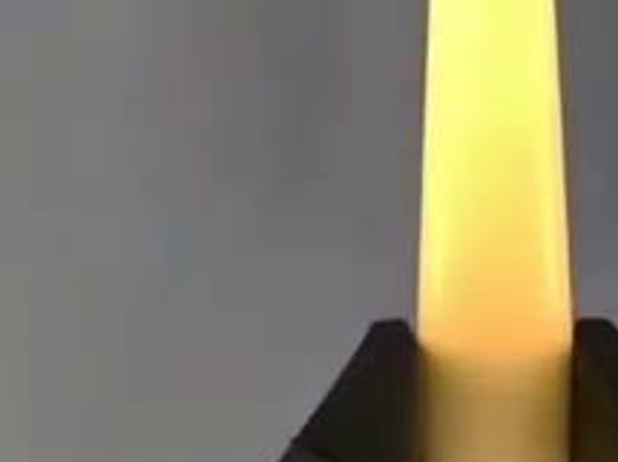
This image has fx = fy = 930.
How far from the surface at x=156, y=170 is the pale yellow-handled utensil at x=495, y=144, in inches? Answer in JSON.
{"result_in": 2.0}
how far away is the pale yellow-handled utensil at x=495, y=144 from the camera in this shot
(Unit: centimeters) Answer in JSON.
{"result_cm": 9.5}
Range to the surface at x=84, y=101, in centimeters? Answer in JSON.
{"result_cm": 12.5}
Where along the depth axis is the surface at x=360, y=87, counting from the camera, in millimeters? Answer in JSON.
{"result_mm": 118}
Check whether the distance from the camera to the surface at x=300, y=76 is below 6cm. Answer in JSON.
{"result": false}
